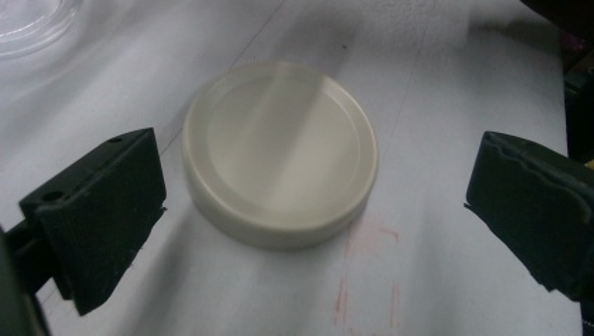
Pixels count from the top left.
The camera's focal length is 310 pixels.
Along the viewing direction, how far away is point (184, 231), in cm?
11.9

is point (125, 49) nearer to camera compared to point (273, 220)
Answer yes or no.
no

Looking at this photo, what's the depth of point (188, 272), in cm?
11.3

How much farther from the camera is point (434, 59) than point (178, 153), in cm?
7.0

From this vantage point, how far off is point (542, 181), in cm?
6.6

Distance from point (125, 49) to point (434, 59), in cm?
18.8

